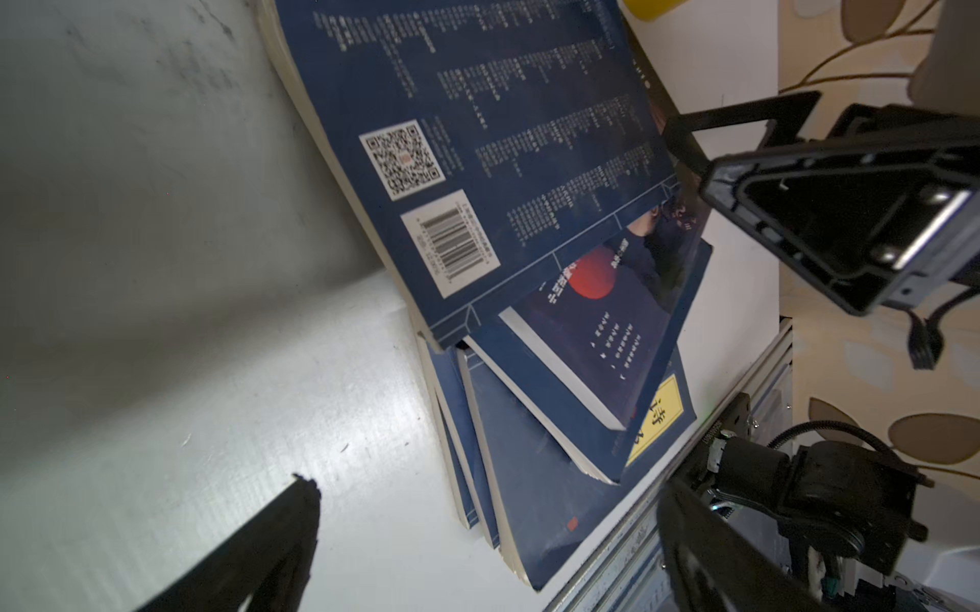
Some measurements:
To get the top navy book @ [495, 151] sharp after focusing on the yellow label @ [665, 411], would the focus have to move closer in? Return JSON. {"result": "yes"}
Counting sideways only, which of the QR code @ [399, 151] or the yellow label @ [665, 411] sits farther from the left side of the frame? Return JSON. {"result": "the yellow label"}
Sweeping the gripper from the image's left edge toward its right edge, which object does it meet first, the outermost navy book @ [553, 504] or the QR code @ [399, 151]? Return JSON. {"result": "the QR code"}
Going straight to the yellow label @ [665, 411] from the top navy book @ [495, 151], does the wrist move toward the image's left or right side? Return JSON. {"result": "right"}
Taking image rows numbered from the bottom, is the row of the yellow label @ [665, 411] minus the row of the QR code @ [399, 151] positive or negative? Return JSON. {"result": "negative"}
